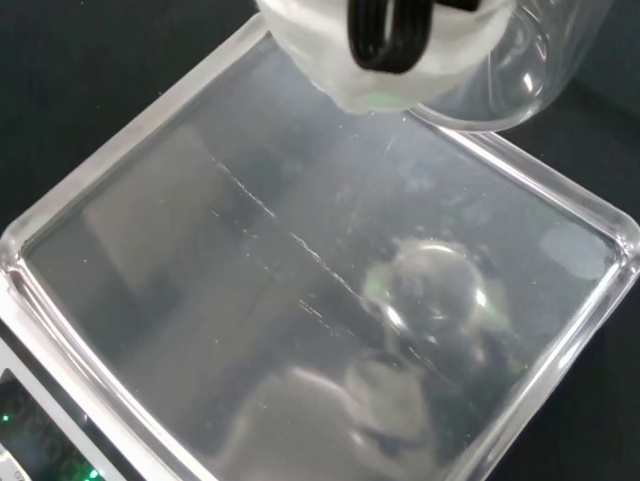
Depth to the point at 435,243, please.
=> ~23.6 cm
Does the point at 568,31 sit beyond the 20 cm mark from the camera? Answer yes or no.
=> Yes
How far away from the viewer does the point at 246,475 sit?
=> ~20.6 cm
What's the distance from my viewpoint to the pan at 303,305?
=> ~23.1 cm
how much farther is the point at 168,106 compared to the point at 389,286
=> ~3.8 cm
How far does the point at 435,243 sit from the pan at 303,305?
=> ~5.3 cm
